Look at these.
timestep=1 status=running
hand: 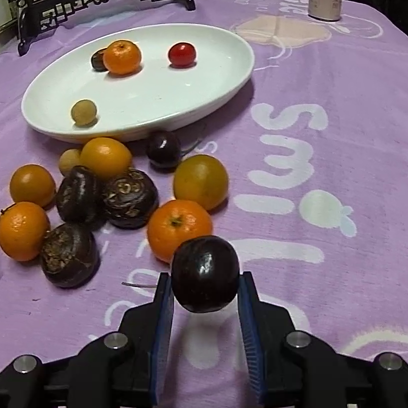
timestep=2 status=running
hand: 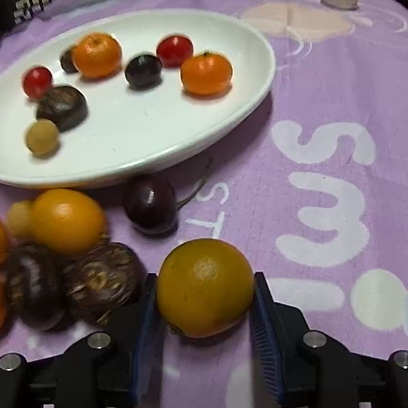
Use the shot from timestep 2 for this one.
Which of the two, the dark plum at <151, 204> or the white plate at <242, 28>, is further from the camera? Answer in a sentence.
In terms of distance to the camera, between the dark plum at <151, 204> and the white plate at <242, 28> the larger belongs to the white plate.
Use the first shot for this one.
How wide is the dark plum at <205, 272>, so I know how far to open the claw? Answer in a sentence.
The span of the dark plum at <205, 272> from edge to edge is 1.0 inches.
